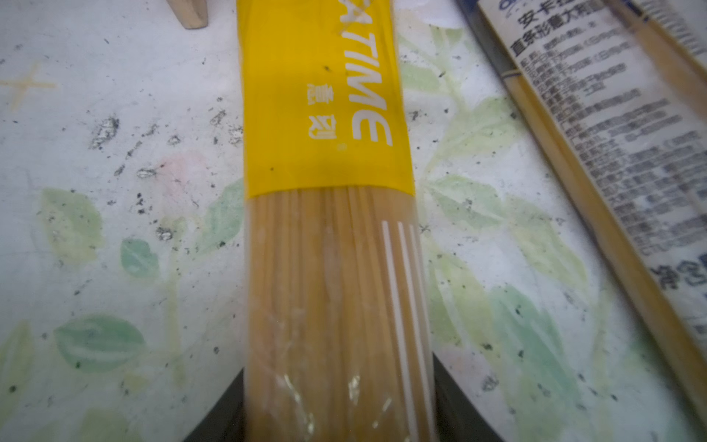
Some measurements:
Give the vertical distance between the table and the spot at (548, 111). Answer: Approximately 0.016 metres
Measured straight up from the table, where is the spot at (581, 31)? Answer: Approximately 0.029 metres
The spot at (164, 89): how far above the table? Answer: Approximately 0.000 metres
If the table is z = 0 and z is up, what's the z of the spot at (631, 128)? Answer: Approximately 0.026 metres
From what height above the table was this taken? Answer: Approximately 0.111 metres
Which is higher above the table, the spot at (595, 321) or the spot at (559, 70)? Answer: The spot at (559, 70)
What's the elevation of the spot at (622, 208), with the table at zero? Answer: Approximately 0.020 metres
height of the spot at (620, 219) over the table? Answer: Approximately 0.018 metres
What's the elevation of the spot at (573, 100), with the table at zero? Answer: Approximately 0.023 metres
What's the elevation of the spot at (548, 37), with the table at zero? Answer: Approximately 0.024 metres
